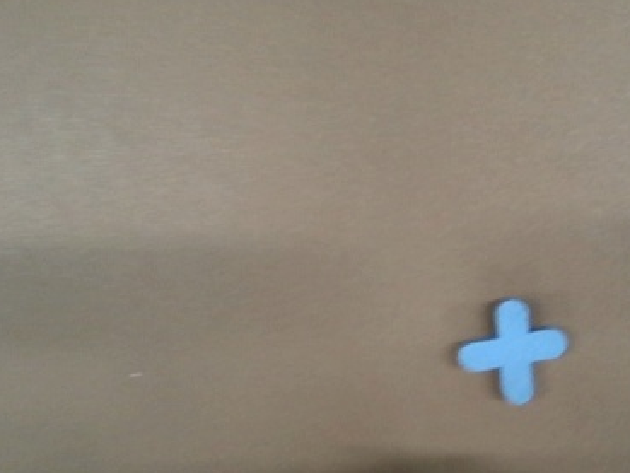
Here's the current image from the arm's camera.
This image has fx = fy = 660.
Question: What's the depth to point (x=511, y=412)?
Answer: Approximately 18.6 centimetres.

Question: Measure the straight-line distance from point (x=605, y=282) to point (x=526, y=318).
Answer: Approximately 2.6 centimetres.

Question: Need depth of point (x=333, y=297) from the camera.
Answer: Approximately 19.4 centimetres.

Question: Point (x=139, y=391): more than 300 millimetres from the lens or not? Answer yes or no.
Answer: No.

